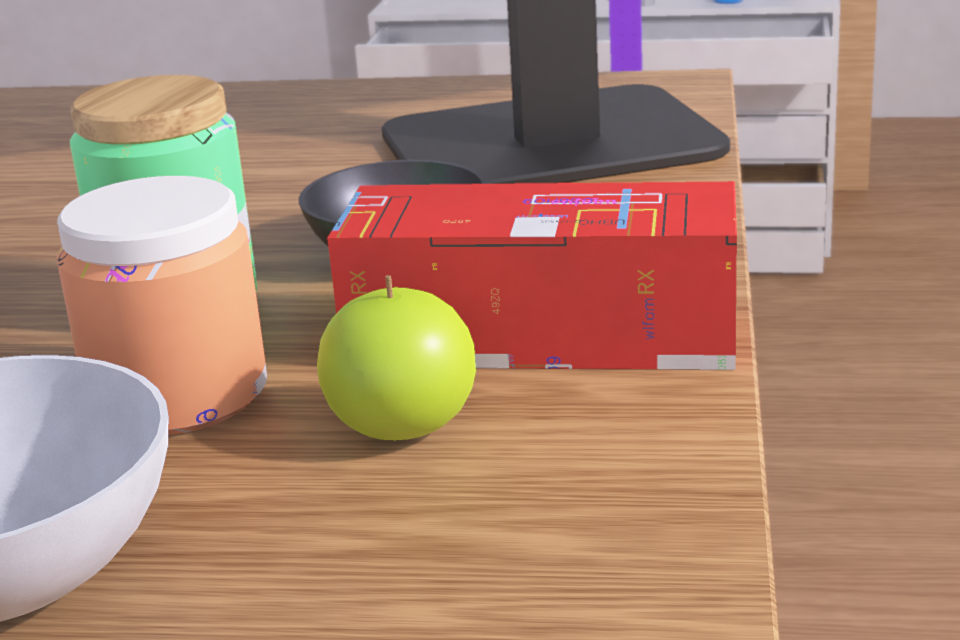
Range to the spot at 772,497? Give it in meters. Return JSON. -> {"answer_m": 2.024}
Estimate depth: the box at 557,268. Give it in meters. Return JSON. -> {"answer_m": 0.717}
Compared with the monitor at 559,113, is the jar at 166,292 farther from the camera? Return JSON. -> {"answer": false}
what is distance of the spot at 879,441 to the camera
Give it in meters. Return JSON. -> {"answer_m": 2.141}
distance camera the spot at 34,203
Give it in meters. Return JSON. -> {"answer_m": 1.015}
